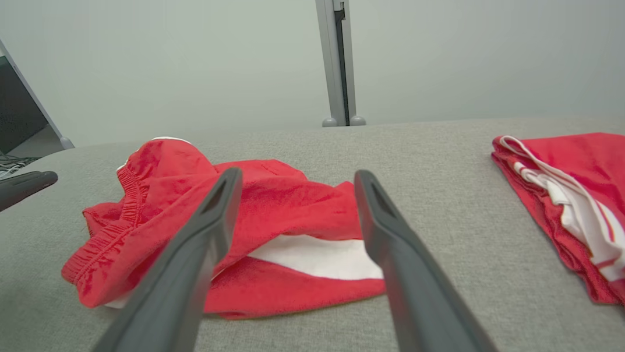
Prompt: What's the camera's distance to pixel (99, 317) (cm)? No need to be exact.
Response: 22 cm

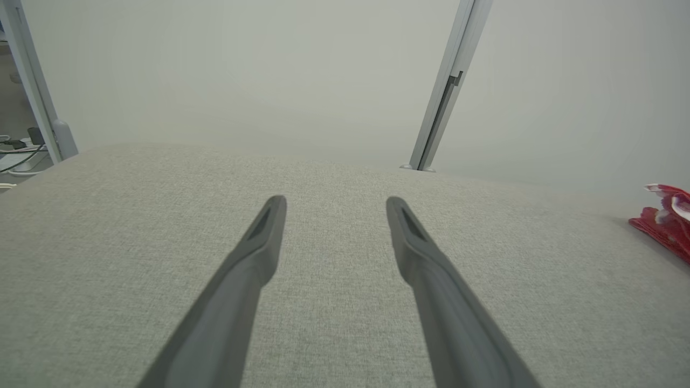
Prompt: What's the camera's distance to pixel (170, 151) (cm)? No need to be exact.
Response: 40 cm

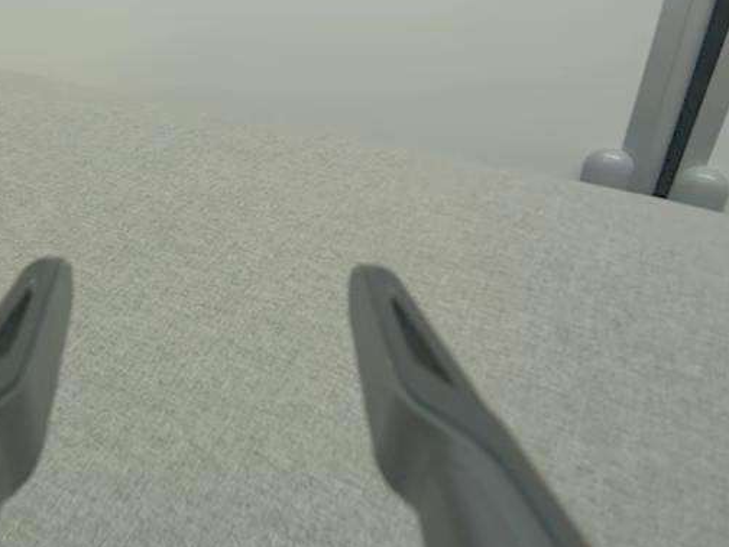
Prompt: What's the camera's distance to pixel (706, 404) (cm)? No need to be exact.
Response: 25 cm

